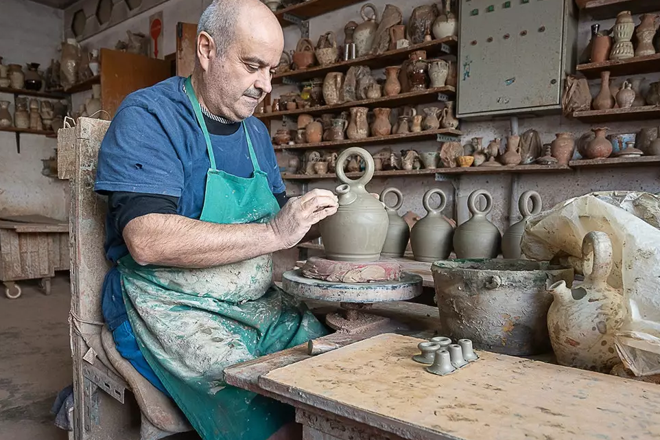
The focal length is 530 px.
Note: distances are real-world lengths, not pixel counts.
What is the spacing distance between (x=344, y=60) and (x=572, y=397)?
13.3 ft

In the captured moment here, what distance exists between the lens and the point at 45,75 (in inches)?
331

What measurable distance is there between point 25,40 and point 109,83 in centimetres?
317

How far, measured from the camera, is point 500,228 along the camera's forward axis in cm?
410

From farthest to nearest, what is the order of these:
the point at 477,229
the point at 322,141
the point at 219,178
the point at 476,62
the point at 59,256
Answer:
the point at 59,256, the point at 322,141, the point at 476,62, the point at 477,229, the point at 219,178

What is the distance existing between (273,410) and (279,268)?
2910 mm

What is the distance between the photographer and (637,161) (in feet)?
10.8

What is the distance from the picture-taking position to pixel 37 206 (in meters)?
8.22

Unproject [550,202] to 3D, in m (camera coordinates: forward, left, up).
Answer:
(3.90, -1.58, 0.12)

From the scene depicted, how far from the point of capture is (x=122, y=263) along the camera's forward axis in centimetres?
174

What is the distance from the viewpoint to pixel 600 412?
98 cm

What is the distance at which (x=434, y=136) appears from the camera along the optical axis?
169 inches

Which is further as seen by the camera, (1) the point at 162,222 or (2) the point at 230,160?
(2) the point at 230,160

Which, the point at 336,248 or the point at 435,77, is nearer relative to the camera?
the point at 336,248

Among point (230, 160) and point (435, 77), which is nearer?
point (230, 160)

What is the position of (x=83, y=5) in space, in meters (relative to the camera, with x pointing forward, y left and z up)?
(8.50, 3.94, 3.39)

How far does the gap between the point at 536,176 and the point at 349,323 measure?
2741 millimetres

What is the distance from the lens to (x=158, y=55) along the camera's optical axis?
7.14 meters

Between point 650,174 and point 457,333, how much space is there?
8.90 feet

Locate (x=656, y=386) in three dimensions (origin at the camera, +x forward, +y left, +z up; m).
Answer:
(1.14, -0.70, -0.36)

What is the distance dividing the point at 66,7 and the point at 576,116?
27.7 ft

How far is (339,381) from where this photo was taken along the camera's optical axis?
1.10 meters

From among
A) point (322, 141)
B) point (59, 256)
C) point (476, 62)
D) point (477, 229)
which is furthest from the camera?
point (59, 256)
